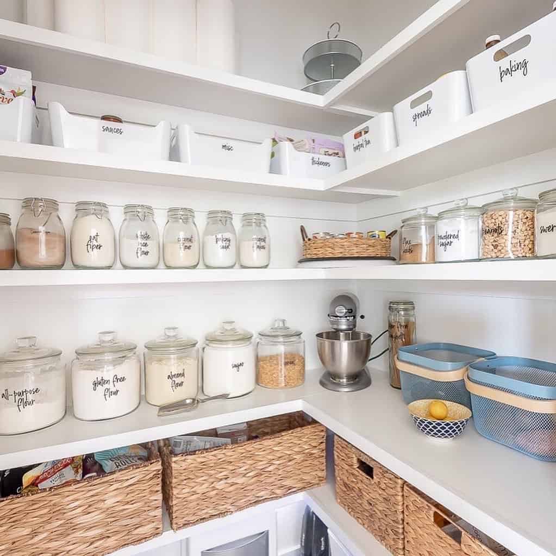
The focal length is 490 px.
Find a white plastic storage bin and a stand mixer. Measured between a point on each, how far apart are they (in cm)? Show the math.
White plastic storage bin: pixel (108, 136), depth ≈ 142.4 cm
Stand mixer: pixel (344, 348), depth ≈ 162.7 cm
Offset in the image plane ≈ 95.7 cm
Depth offset = 162.7 − 142.4 = 20.3 cm
Straight-line distance = √(offset in the image plane² + depth offset²) = √(95.7² + 20.3²) = 97.8 cm
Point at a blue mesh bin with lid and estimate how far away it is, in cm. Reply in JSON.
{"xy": [437, 371], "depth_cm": 137.6}
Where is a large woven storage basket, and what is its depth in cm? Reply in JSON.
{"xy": [244, 469], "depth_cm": 146.3}
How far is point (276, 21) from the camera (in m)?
1.93
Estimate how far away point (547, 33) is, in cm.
104.0
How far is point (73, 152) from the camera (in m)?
1.34
